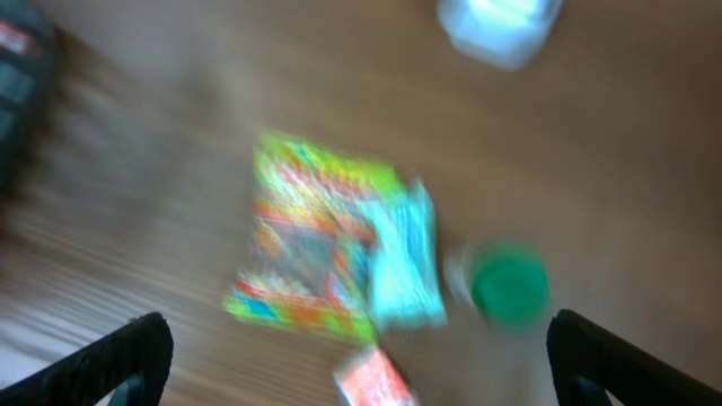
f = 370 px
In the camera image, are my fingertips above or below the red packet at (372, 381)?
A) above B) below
A
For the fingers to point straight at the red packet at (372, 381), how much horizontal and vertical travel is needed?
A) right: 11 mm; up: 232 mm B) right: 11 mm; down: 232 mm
B
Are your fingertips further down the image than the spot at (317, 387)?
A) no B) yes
A
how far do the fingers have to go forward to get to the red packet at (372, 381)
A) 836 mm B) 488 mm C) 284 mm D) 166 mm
D
